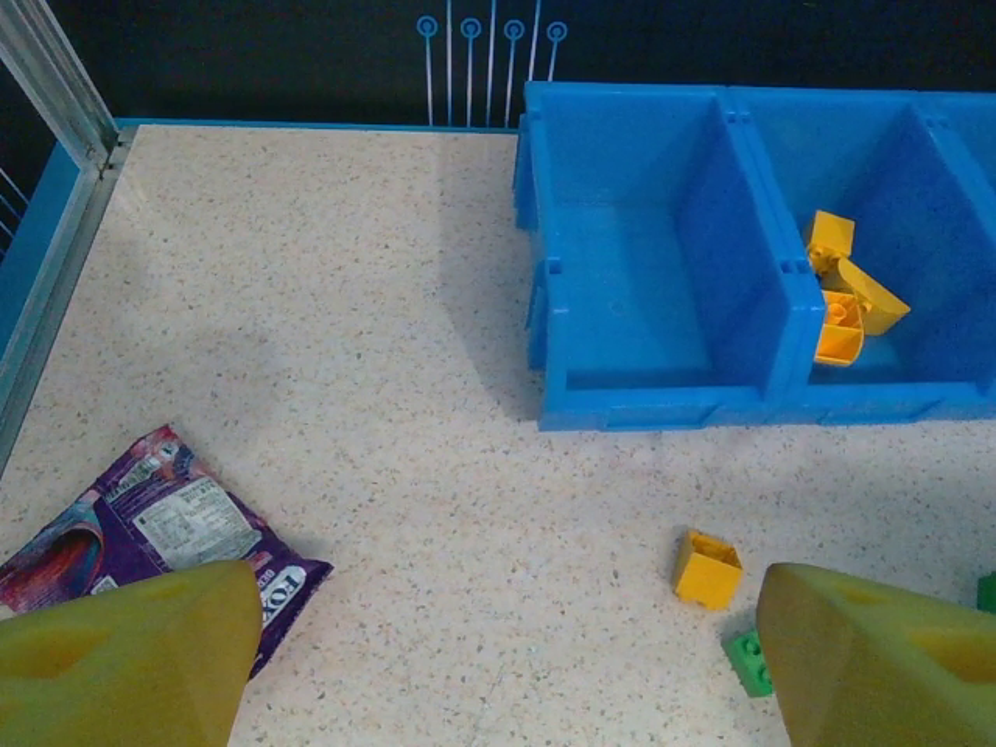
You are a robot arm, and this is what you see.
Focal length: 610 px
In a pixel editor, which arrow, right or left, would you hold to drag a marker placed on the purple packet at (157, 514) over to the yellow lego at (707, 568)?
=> right
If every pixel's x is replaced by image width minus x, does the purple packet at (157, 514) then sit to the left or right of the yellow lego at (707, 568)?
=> right
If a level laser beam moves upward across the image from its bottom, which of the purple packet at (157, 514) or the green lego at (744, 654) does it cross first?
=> the green lego
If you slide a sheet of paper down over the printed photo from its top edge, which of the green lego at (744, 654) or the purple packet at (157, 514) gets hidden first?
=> the purple packet
